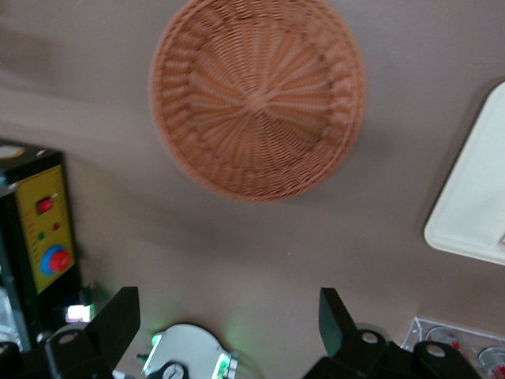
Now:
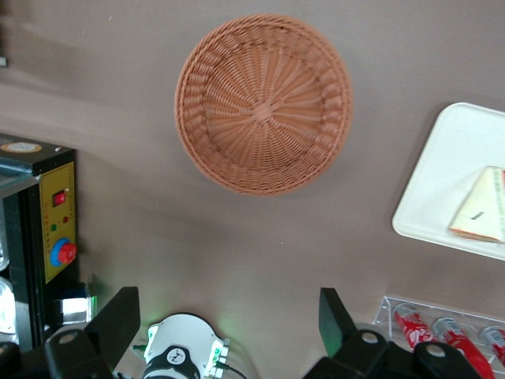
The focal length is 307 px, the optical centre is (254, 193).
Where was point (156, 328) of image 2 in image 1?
[159, 337]
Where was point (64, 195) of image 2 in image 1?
[51, 201]
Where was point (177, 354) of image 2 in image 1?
[175, 370]
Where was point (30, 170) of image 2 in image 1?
[3, 178]
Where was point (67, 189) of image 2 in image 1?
[55, 195]
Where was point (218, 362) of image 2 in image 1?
[225, 377]
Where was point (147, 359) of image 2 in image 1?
[146, 373]
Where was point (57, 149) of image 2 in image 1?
[39, 153]
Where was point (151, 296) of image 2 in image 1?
[154, 304]
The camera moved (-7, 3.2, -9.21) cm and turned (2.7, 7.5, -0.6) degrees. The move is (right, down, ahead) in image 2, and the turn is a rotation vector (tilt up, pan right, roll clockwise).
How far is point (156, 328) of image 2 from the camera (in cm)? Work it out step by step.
Match in image 1: (159, 337)
Lens distortion: small
With the camera's turn undone = (159, 337) rotated by (-2.7, -7.5, 0.6) degrees = (108, 362)
Parallax in x = 108 - 156 = -48 px
Pixels from centre = 108 - 254 = -146 px
Depth = (focal length * move right - pixels from centre * move ahead) / parallax = (307 * (-7) - (-146) * (-9.21)) / (-48) = (-2149 - 1344.66) / (-48) = -3493.66 / (-48) = 72.8 cm
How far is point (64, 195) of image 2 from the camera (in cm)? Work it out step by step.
Match in image 1: (51, 201)
Lens distortion: small
With the camera's turn undone = (51, 201) rotated by (-2.7, -7.5, 0.6) degrees = (-13, 215)
Parallax in x = -13 - 64 = -77 px
Pixels from centre = -13 - 254 = -267 px
Depth = (focal length * move right - pixels from centre * move ahead) / parallax = (307 * (-7) - (-267) * (-9.21)) / (-77) = (-2149 - 2459.07) / (-77) = -4608.07 / (-77) = 59.8 cm
